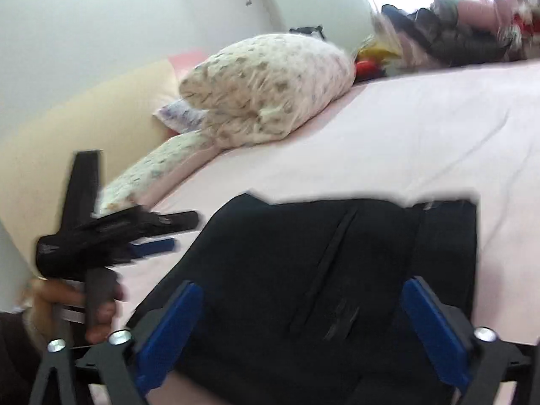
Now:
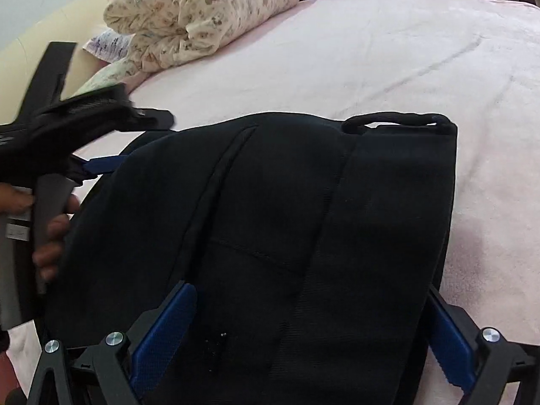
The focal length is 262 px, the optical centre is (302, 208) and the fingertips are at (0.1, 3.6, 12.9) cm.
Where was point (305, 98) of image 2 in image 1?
[374, 184]
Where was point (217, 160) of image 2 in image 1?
[331, 235]
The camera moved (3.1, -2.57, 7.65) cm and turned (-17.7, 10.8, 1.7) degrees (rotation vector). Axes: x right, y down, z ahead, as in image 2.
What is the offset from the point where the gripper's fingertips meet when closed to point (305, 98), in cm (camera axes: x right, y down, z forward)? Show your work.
In image 1: (374, 184)
Lens distortion: too large to triangulate
Estimated depth ≈ 27.8 cm
Right of the camera ≈ 0.3 cm
Down from the camera ≈ -12.5 cm
Offset = (right, down, depth) - fingertips = (0.3, -12.5, 27.8) - (0.1, 3.6, 12.9) = (0.2, -16.1, 14.9) cm
Would closing now pinch that exact spot? no
